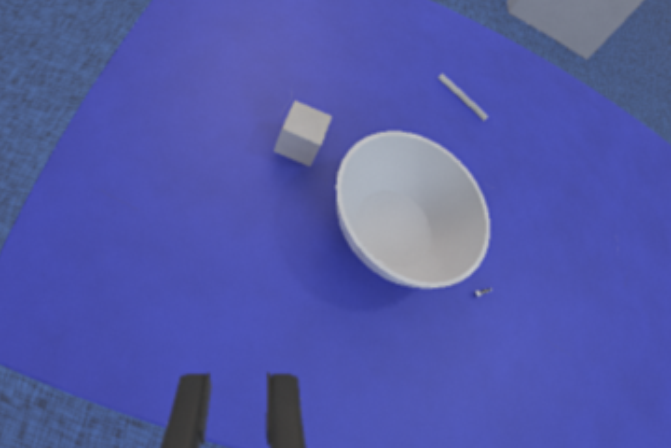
If we only count the gripper's forward direction, how far is the driver bit at column 463, row 98 from the fingertips?
~36.3 cm
Please say distance from gripper finger tip until the bowl at column 410, row 210.
~28.1 cm
From the wrist camera, does the driver bit at column 463, row 98 show up left or right of the gripper?
right
Figure out whether the cube at column 302, row 133 lies left or right of the hand.
right
what move, relative to the hand itself, reaches the spot at pixel column 217, row 437
2.7 cm left, 15.4 cm down and 9.7 cm forward
Within 3 cm, is the end effector aimed at the spot at pixel column 263, row 118? Reply YES or NO.
YES
Give me the side offset to the spot at pixel column 526, row 187, measured from the fingertips.
24.6 cm right
